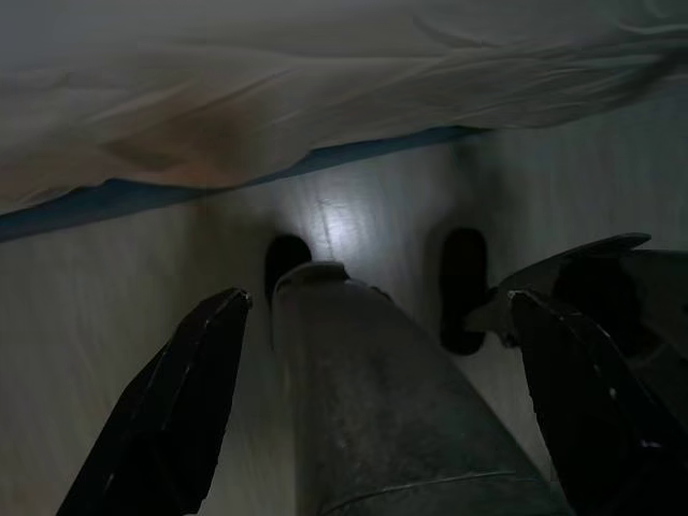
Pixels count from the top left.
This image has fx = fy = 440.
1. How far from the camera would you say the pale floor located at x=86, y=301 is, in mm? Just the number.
594
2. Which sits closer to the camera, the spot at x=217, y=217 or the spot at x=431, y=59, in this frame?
spot at x=431, y=59
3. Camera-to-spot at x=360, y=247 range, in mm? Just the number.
639
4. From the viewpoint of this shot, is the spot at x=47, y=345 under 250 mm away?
no
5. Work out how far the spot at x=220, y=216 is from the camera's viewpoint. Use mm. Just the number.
604
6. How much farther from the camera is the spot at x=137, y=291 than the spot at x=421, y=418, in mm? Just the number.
466
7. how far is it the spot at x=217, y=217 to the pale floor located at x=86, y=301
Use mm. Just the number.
211
